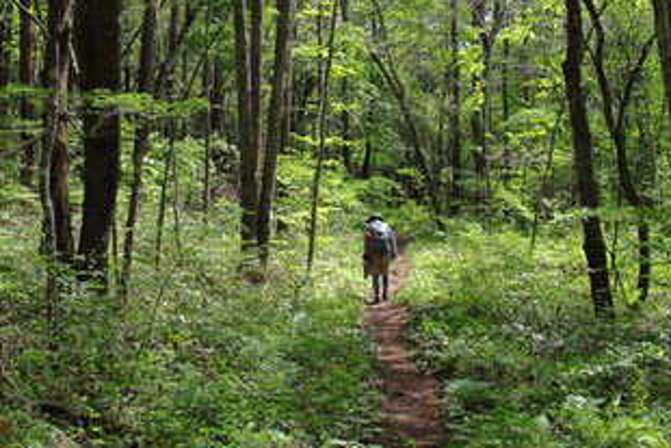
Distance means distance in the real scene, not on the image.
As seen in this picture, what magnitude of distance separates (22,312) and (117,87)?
219 cm

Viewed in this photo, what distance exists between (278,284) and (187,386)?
6129 mm

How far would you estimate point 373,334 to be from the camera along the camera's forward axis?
11.3 m

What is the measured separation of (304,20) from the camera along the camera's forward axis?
850 inches

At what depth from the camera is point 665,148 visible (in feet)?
66.8

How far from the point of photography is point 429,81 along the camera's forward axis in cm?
3148

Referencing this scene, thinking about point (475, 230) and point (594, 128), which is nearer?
point (475, 230)

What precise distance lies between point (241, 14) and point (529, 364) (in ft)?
26.2

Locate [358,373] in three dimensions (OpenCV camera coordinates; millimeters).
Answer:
(286, 1711, 8534)

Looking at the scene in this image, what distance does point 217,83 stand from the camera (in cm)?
2890

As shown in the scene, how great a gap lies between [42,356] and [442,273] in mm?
9253

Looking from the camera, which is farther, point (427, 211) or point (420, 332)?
point (427, 211)

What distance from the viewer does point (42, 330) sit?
619cm

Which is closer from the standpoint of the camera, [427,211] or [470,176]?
[470,176]

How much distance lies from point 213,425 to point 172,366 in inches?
41.7

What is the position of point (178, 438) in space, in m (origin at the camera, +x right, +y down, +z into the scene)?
(-1.13, 1.56, 5.56)

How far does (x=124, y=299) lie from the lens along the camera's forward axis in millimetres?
7336

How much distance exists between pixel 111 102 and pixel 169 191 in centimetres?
1211

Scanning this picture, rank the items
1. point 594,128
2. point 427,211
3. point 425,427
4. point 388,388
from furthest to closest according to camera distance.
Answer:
point 427,211, point 594,128, point 388,388, point 425,427

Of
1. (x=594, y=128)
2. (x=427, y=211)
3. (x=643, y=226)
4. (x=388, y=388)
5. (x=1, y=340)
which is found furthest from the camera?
(x=427, y=211)

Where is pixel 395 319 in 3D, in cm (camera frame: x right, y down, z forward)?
(109, 167, 1295)

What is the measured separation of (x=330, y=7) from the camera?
18333 mm

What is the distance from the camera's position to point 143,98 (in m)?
6.00
